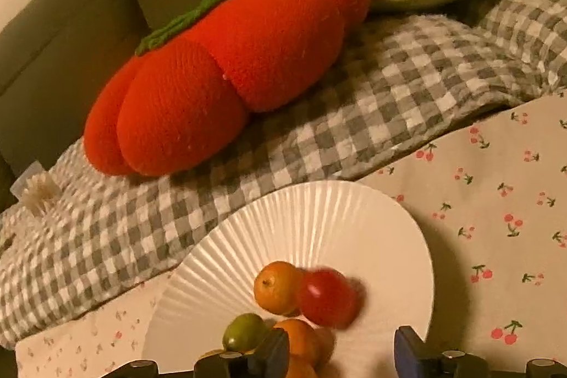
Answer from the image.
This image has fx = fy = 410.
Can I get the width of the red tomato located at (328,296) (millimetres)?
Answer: 37 millimetres
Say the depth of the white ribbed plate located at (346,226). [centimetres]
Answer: 27.5 centimetres
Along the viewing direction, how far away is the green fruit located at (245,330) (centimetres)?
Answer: 25.5 centimetres
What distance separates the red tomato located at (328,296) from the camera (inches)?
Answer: 9.4 inches
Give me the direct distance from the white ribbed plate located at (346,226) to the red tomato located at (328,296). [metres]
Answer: 0.056 metres
